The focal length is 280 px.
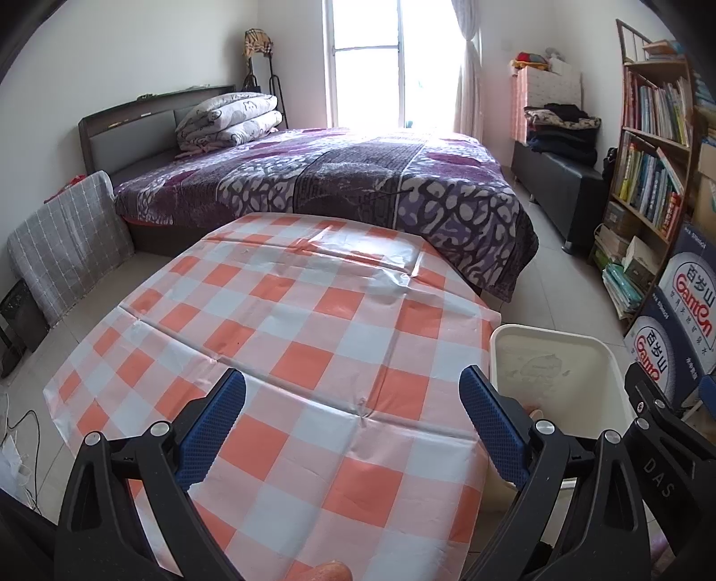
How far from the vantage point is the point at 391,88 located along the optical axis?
2027 mm

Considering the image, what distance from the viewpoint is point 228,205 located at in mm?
734

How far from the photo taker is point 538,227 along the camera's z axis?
1.214 m

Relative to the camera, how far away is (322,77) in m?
2.060

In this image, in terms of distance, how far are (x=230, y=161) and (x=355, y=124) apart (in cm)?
191.3

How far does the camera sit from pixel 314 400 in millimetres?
266

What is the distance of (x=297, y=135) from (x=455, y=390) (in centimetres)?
180.5

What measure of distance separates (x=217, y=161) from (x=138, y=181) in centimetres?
50.1

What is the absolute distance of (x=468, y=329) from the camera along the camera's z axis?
1.090ft

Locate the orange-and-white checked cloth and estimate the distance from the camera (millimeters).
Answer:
(286, 313), 370 millimeters

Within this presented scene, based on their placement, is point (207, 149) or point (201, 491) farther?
point (207, 149)

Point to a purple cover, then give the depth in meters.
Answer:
[335,179], 0.616 meters

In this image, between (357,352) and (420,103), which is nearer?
(357,352)

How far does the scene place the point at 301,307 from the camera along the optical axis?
37.8 centimetres

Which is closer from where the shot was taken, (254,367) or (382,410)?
(382,410)

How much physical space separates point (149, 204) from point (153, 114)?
1.117 metres

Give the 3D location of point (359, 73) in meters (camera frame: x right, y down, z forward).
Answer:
(0.061, -2.133, 2.012)

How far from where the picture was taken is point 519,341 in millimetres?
332

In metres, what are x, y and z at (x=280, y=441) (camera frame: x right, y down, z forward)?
(-0.068, 0.138, 0.230)
